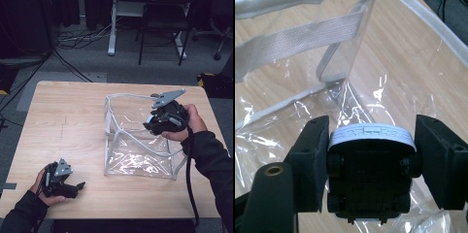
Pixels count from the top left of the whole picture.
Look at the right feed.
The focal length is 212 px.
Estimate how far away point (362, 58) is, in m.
0.357
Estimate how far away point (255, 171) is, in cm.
26.0
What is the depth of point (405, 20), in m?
0.414
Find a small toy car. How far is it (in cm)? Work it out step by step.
Position in the image: (370, 164)
Edge pixels: (372, 123), (372, 218)
Apparent size = 218 - 123 = 95 px
Real size: about 4.4 cm
Depth = focal length * real size / apparent size = 212 * 4.4 / 95 = 9.8 cm
